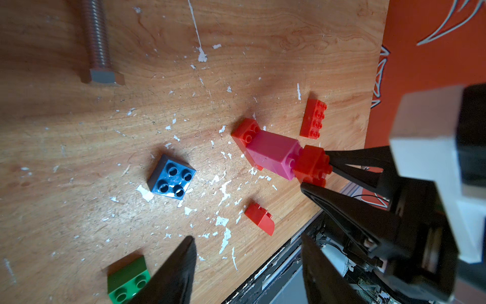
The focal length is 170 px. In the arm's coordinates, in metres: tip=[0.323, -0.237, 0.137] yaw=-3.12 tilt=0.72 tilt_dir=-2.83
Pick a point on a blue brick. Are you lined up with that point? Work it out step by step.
Blue brick: at (173, 174)
Where the gripper would land if it went straight down: (180, 180)
Error right in the picture ≈ -0.007 m
Error up in the picture ≈ 0.009 m
Picture right, in the arm's axes = (cos(yaw), sin(yaw)) = (cos(-3.12), sin(-3.12)) = (-1.000, -0.022)
Picture up, in the arm's axes = (-sin(yaw), cos(yaw)) = (0.022, -1.000)
Move = error right * picture right + error up * picture up = -0.007 * (-1.000, -0.022) + 0.009 * (0.022, -1.000) = (0.007, -0.009) m
New position = tip + move = (0.323, -0.237) + (0.007, -0.009) = (0.330, -0.246) m
Length of the move = sqrt(0.007^2 + (-0.009)^2) = 0.011 m
Lined up (within 0.02 m)? 0.011 < 0.02, so yes
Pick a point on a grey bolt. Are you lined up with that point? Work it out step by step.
Grey bolt: at (102, 73)
Where the gripper would land if it went straight down: (180, 180)
Error right in the picture ≈ -0.044 m
Error up in the picture ≈ 0.089 m
Picture right, in the arm's axes = (cos(yaw), sin(yaw)) = (cos(-3.12), sin(-3.12)) = (-1.000, -0.022)
Picture up, in the arm's axes = (-sin(yaw), cos(yaw)) = (0.022, -1.000)
Move = error right * picture right + error up * picture up = -0.044 * (-1.000, -0.022) + 0.089 * (0.022, -1.000) = (0.046, -0.088) m
New position = tip + move = (0.323, -0.237) + (0.046, -0.088) = (0.369, -0.325) m
Length of the move = sqrt(0.046^2 + (-0.088)^2) = 0.099 m
Lined up (within 0.02 m)? 0.099 >= 0.02, so no
